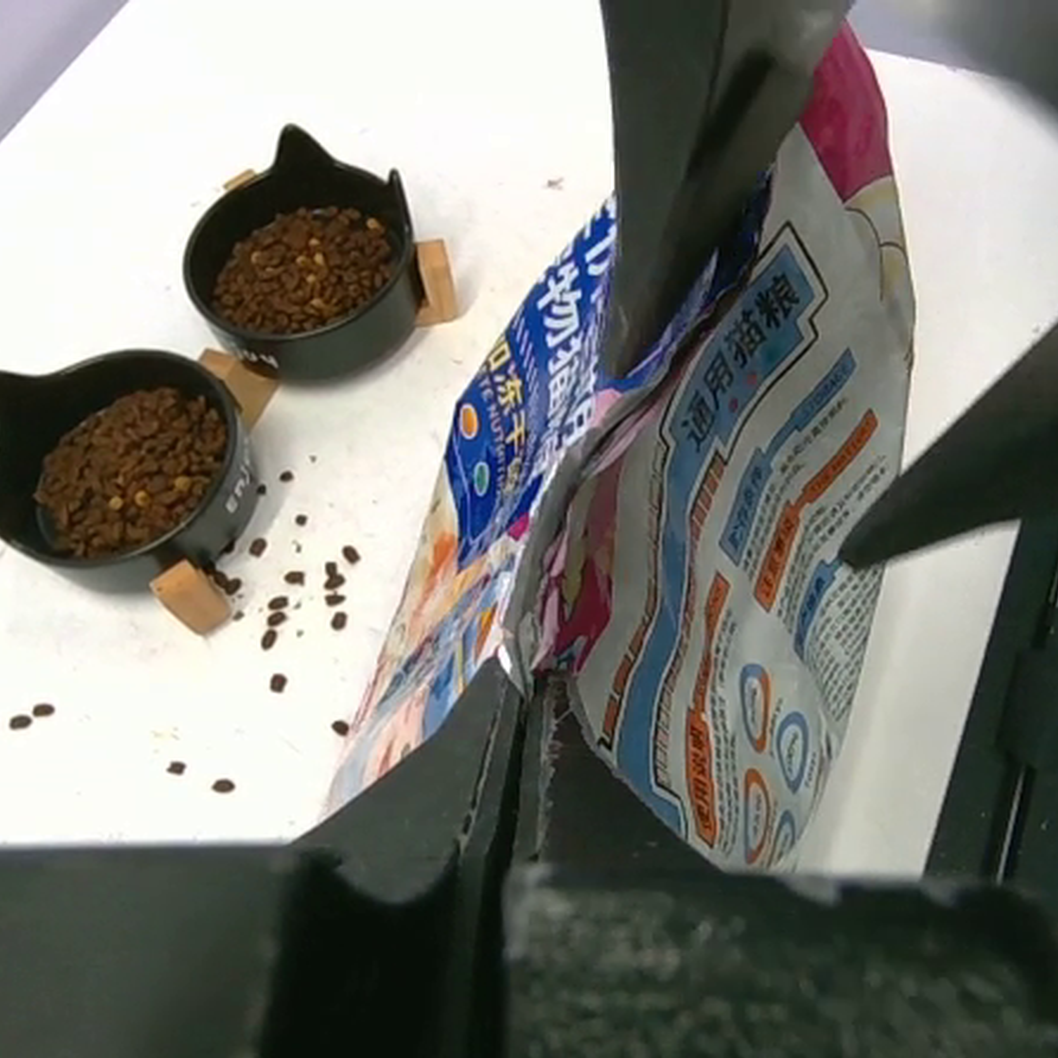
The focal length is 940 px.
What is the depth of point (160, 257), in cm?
57.9
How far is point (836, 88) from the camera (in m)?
0.21
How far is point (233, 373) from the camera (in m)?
0.49
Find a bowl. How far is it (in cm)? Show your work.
Pixel: (307, 179)
Edge pixels: (208, 210), (416, 314)
Apparent size = √((416 - 208)² + (314 - 210)²) = 233 px
Physical size ≈ 13.4 cm
Depth = focal length × physical size / apparent size = 940 × 13.4 / 233 = 54.1 cm
